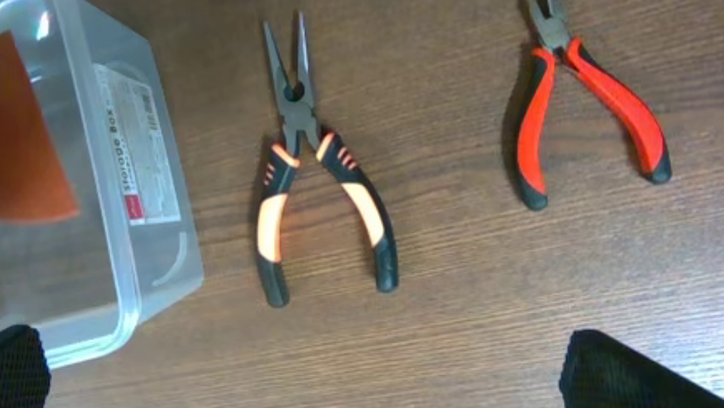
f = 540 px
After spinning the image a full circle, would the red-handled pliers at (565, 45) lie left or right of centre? Right
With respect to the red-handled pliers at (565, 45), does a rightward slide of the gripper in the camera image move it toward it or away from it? Toward it
